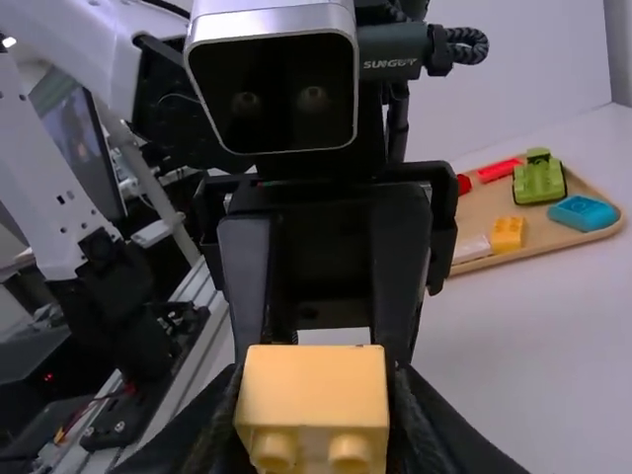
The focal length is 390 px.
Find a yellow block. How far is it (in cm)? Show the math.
Position in the image: (508, 232)
Edge pixels: (490, 235), (523, 235)
Size in pixels = 523 - 490 = 33 px
Physical size ≈ 3.5 cm
Distance = focal length · physical size / size in pixels = 390 · 3.5 / 33 = 41.4 cm
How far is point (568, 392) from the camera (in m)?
0.279
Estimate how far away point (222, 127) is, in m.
0.108
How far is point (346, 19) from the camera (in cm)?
8.6
